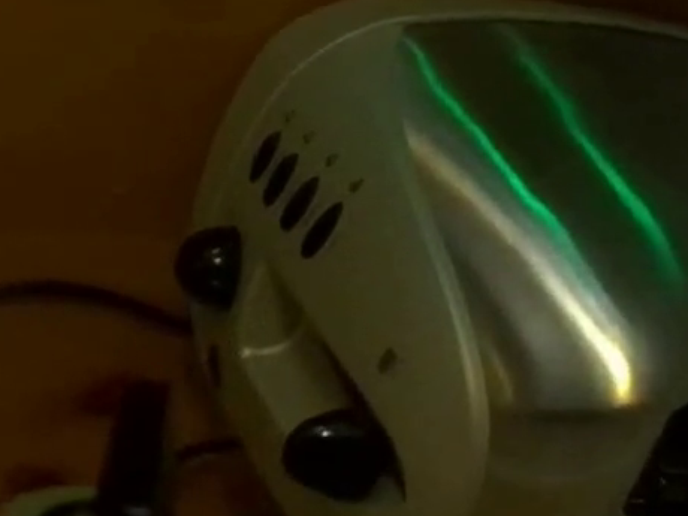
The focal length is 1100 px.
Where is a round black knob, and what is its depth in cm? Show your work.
Position in the image: (208, 253)
Endpoints: (208, 229), (208, 305)
Size in pixels = 305 - 229 = 76 px
Real size ≈ 2.3 cm
Depth = focal length × real size / size in pixels = 1100 × 2.3 / 76 = 33.3 cm
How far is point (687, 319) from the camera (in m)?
0.246
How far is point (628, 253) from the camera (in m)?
0.256
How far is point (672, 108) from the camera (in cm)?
30.8
